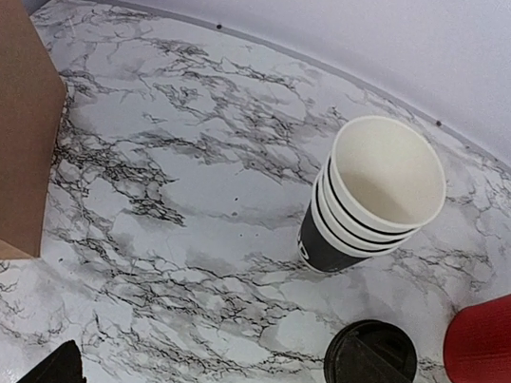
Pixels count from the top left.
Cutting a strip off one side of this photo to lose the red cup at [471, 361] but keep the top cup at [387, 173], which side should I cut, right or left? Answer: right
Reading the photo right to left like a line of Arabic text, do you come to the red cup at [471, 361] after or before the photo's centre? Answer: before
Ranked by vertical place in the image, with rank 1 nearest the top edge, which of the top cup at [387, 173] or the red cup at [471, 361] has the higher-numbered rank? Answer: the red cup
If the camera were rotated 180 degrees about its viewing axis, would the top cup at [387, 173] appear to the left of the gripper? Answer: yes
